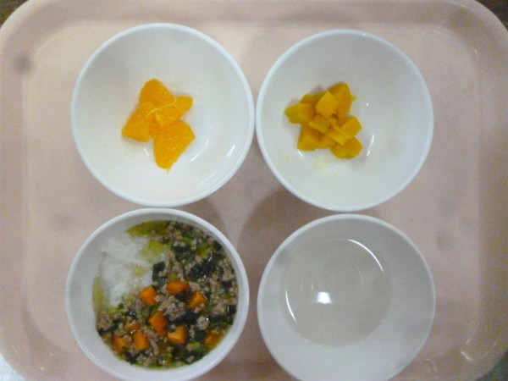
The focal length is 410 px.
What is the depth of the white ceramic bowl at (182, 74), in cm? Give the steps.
Edges: (69, 115), (254, 115)
Actual size ≈ 13.4 cm
Apparent size = 254 − 69 = 185 px
Distance from the camera = focal length × actual size ÷ apparent size = 410 × 13.4 ÷ 185 = 29.7 cm
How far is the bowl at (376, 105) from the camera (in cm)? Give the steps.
Edges: (346, 29), (346, 212)
Actual size ≈ 13.5 cm
Apparent size = 212 − 29 = 183 px
Distance from the camera = focal length × actual size ÷ apparent size = 410 × 13.5 ÷ 183 = 30.2 cm
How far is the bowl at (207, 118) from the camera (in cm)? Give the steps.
Edges: (70, 115), (255, 115)
Actual size ≈ 13.4 cm
Apparent size = 255 − 70 = 185 px
Distance from the camera = focal length × actual size ÷ apparent size = 410 × 13.4 ÷ 185 = 29.7 cm
